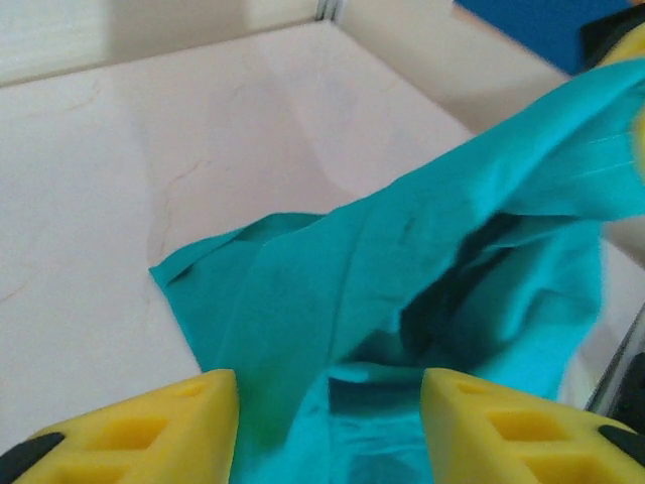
- Aim at the cloth at pixel (540, 175) image vertical direction: Up
- end effector to the cloth at pixel (540, 175) axial: 2.2 centimeters
- left or right the cloth at pixel (540, 175): Right
